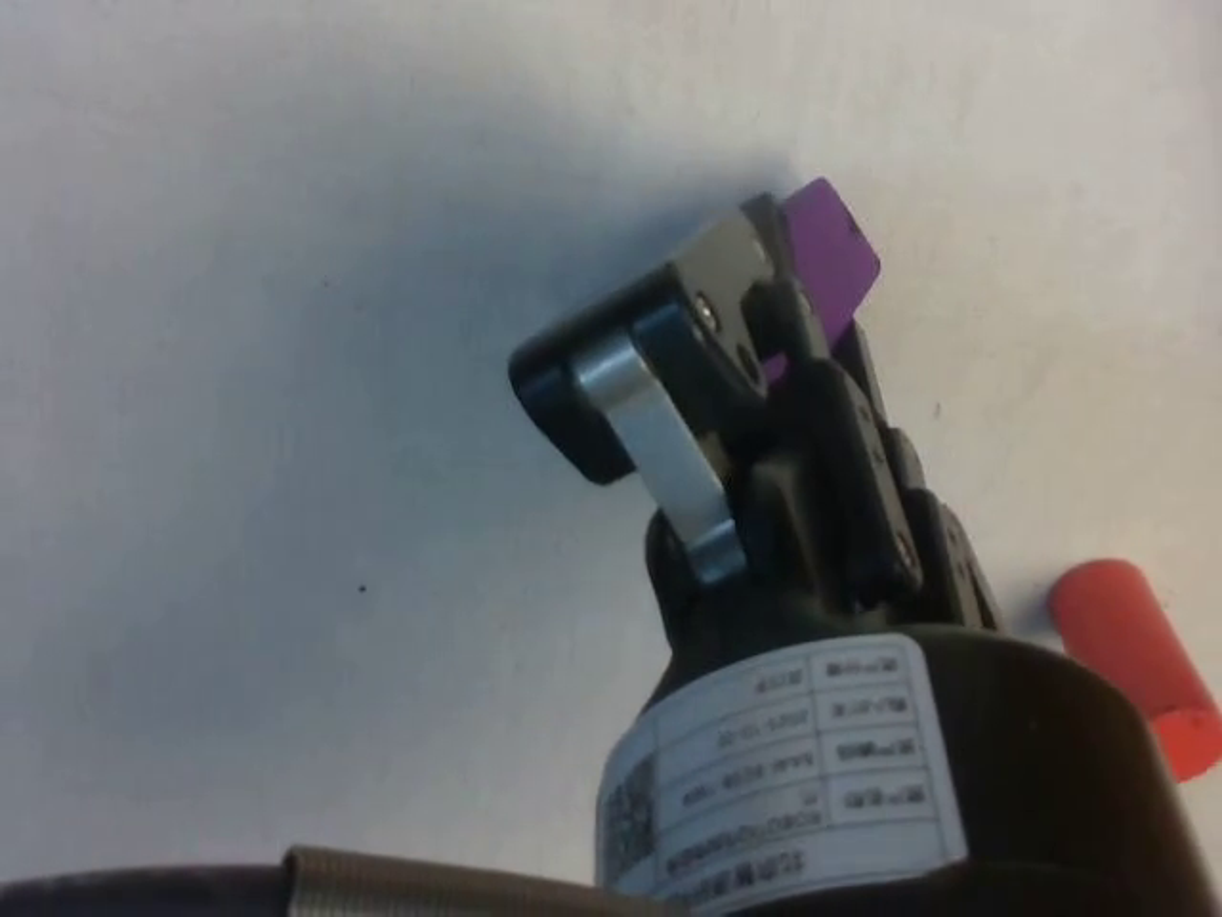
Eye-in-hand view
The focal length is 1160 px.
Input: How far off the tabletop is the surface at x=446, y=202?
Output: Approximately 0.000 m.
